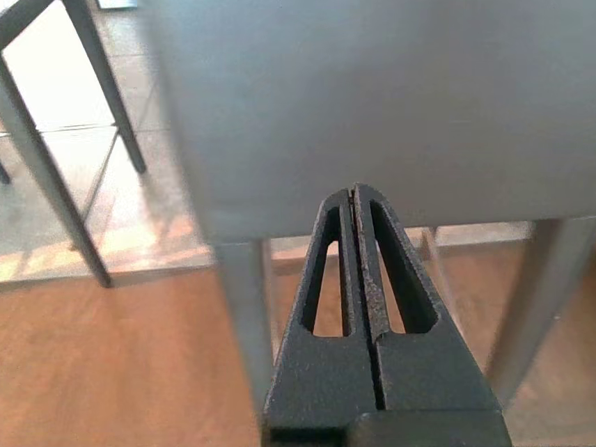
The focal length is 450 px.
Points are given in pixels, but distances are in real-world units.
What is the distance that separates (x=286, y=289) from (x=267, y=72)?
76.8 cm

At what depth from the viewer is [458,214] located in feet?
1.234

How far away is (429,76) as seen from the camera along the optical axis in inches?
11.26

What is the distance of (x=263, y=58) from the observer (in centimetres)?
27.1

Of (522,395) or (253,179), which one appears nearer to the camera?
(253,179)

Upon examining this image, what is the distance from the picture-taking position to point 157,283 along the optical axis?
1030 millimetres

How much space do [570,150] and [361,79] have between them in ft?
0.598

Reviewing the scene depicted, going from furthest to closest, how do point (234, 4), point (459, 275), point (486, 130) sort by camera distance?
1. point (459, 275)
2. point (486, 130)
3. point (234, 4)

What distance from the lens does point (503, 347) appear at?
567mm

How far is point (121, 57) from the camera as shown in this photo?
1.876m

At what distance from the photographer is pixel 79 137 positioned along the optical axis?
1459mm

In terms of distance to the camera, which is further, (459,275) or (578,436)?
(459,275)

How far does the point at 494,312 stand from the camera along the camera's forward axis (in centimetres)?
92.9

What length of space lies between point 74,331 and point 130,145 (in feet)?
1.729

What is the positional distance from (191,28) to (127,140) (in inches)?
41.53

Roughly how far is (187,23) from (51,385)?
0.851 metres

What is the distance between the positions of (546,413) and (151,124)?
135.4cm

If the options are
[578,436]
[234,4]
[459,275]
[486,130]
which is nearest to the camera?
[234,4]

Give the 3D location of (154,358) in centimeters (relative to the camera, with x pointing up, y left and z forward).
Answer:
(-26.8, 28.2, 89.9)

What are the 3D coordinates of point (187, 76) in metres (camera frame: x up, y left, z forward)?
(0.090, 0.068, 0.277)

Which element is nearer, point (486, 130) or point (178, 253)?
point (486, 130)

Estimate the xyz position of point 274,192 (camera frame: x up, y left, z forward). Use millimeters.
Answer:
(24, 18, 345)

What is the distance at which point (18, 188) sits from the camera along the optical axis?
129.2 centimetres
